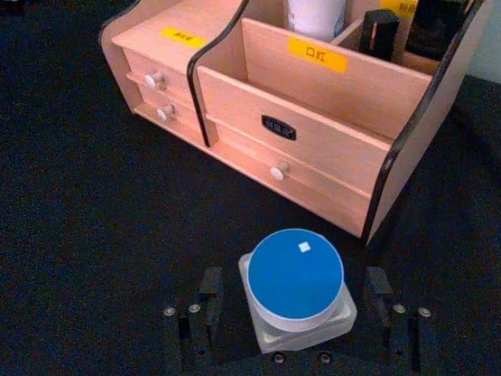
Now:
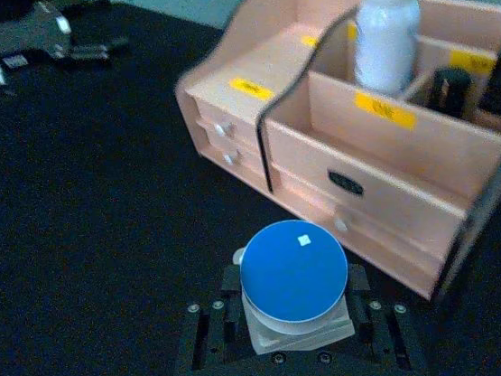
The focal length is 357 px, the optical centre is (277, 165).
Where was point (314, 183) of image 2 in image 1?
[249, 133]
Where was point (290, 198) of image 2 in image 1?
[226, 151]
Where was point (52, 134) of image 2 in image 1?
out of view
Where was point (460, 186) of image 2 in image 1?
[390, 129]
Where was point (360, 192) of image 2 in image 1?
[294, 137]
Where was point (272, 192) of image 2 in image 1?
[209, 146]
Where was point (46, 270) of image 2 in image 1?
out of view
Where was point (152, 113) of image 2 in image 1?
[79, 71]
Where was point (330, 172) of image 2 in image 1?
[265, 119]
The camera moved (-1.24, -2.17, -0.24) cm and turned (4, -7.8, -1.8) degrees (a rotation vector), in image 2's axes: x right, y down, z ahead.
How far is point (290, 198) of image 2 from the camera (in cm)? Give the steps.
In image 1: (226, 151)
Lens distortion: small
With the camera's turn undone = (226, 151) rotated by (-4, 7.8, 1.8) degrees = (275, 175)
Disparity in y = 175 - 198 = -23 px
Pixels from centre = 175 - 165 = 10 px
Depth = (focal length × move down - pixels from centre × move ahead) / disparity = (357 × (-2.17) - 10 × (-0.24)) / (-23) = (-774.69 - (-2.4)) / (-23) = -772.29 / (-23) = 33.6 cm
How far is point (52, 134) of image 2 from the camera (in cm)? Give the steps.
In image 1: out of view, so can't triangulate
Depth ≈ 46.7 cm
